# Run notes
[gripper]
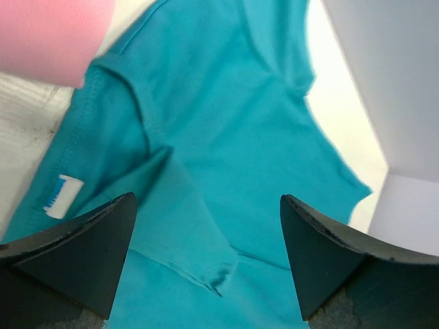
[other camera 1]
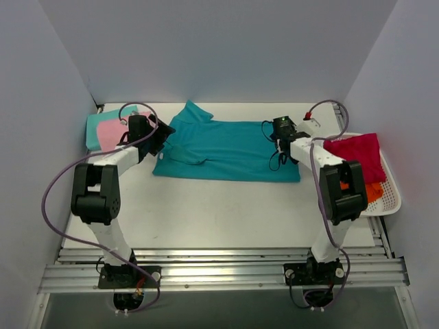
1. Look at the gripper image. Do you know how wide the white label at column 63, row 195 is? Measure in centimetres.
That'd be about 1.3 cm.
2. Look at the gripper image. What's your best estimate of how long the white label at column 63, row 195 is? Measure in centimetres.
I'd say 2.8 cm.
